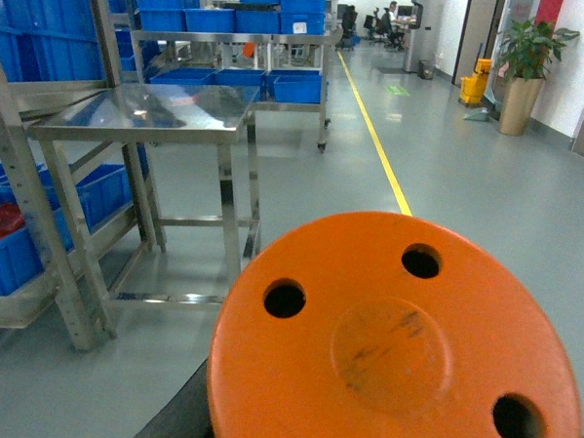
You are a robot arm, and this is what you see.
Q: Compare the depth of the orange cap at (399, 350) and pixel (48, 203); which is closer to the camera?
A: The orange cap at (399, 350)
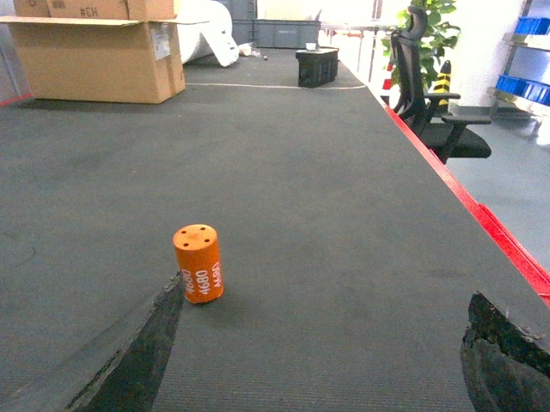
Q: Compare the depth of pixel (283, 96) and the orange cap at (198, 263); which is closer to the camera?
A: The orange cap at (198, 263)
